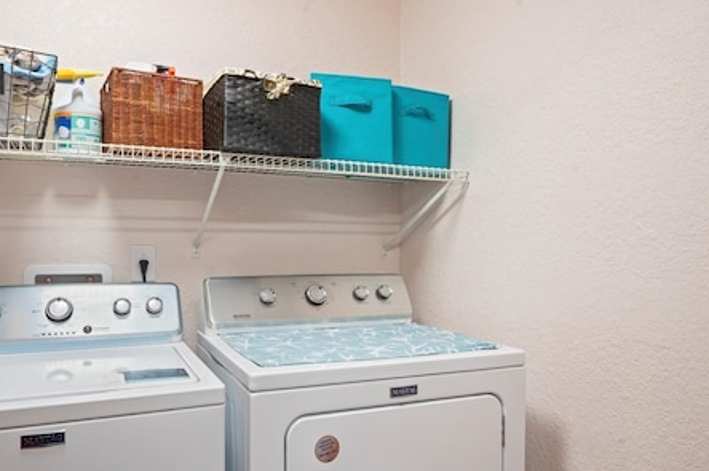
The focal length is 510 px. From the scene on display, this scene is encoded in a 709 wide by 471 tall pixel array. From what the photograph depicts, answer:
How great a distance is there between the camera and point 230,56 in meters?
1.91

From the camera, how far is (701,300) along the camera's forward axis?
122 cm

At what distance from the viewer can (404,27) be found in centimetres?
225

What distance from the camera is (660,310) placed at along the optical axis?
4.26 ft

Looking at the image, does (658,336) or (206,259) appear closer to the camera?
(658,336)

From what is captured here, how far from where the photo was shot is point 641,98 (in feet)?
4.40

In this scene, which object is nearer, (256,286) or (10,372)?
(10,372)

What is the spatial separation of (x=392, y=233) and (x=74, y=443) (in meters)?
1.54

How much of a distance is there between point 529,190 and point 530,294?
0.32m

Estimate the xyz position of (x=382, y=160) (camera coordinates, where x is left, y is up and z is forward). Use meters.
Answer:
(-0.09, 0.26, 1.80)

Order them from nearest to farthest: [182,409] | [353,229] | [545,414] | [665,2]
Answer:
[182,409]
[665,2]
[545,414]
[353,229]

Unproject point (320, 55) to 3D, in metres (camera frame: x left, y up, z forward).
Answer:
(0.14, 0.73, 2.09)

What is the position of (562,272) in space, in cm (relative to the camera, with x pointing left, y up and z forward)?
(-59, -11, 154)

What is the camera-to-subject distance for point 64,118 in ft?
4.57

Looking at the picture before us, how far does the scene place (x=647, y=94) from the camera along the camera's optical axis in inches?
52.3

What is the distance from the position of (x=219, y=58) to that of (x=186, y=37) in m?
0.14

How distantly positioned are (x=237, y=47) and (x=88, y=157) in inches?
30.7

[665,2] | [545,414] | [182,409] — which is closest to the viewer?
[182,409]

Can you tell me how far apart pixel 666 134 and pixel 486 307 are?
30.0 inches

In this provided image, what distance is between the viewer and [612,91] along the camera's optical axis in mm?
1409

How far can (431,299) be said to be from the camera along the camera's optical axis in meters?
2.05

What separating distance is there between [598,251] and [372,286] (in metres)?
0.75
